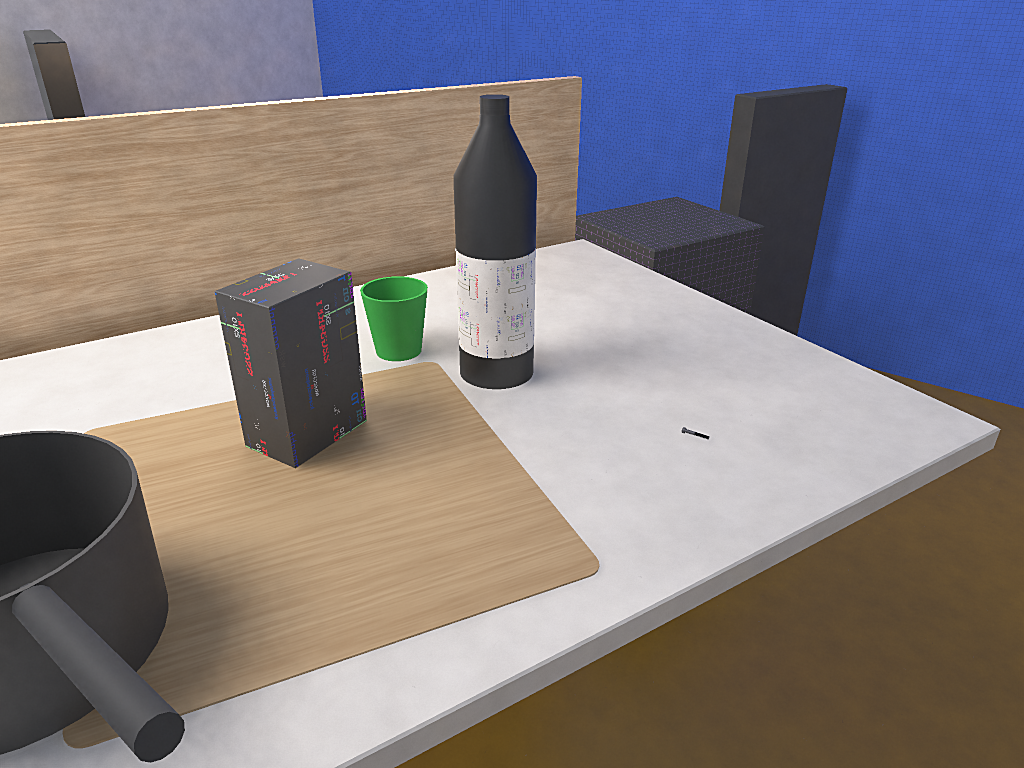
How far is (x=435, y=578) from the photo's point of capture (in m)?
0.60

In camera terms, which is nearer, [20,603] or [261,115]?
[20,603]

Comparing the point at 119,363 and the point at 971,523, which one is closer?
the point at 119,363

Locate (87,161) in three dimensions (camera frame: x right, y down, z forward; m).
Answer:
(-0.518, -0.271, 0.930)

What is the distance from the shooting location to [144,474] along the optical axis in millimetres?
724

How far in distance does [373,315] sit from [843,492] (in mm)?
542

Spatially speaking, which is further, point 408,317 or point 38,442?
point 408,317

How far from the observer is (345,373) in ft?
2.49

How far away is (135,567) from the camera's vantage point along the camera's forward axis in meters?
0.51

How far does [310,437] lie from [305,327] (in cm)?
11.3

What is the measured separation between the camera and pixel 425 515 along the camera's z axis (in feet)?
2.21

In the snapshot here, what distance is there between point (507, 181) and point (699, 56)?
231.3cm

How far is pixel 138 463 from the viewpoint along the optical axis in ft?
2.43

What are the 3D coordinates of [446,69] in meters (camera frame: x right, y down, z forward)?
(-0.294, -1.410, 3.417)

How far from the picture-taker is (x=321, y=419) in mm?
746

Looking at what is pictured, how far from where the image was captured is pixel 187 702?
1.648ft

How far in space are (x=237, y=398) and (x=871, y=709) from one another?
1427mm

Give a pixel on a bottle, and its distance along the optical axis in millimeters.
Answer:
[495,252], 794 millimeters
